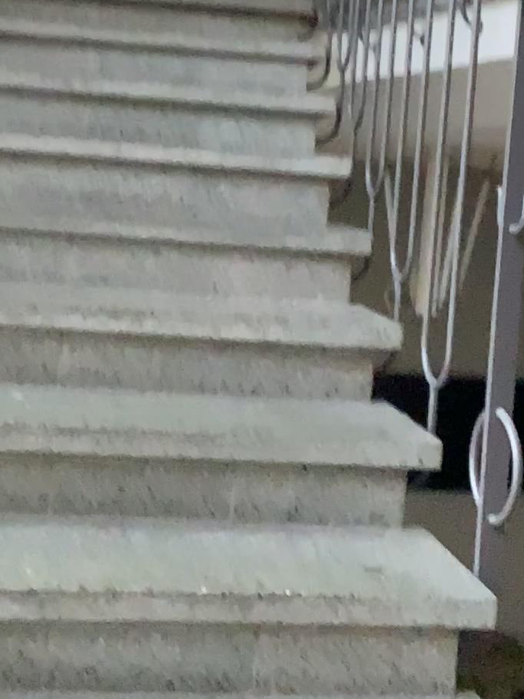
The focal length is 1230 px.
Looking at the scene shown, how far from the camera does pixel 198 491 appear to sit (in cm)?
209

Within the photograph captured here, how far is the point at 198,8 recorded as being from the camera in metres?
3.76

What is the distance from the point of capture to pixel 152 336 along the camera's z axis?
2354mm

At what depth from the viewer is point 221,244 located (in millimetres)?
2645

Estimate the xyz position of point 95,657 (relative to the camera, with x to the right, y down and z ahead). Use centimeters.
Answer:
(-24, 44, 179)

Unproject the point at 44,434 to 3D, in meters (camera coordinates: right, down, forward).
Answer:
(-0.36, 0.14, 2.03)

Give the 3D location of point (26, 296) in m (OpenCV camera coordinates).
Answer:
(-0.46, -0.10, 2.40)

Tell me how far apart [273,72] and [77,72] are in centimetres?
56

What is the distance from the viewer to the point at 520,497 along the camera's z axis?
1939mm

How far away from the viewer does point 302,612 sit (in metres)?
1.83

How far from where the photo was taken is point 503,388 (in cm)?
192

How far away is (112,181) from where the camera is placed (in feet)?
9.27

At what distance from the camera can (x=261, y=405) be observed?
2238 mm
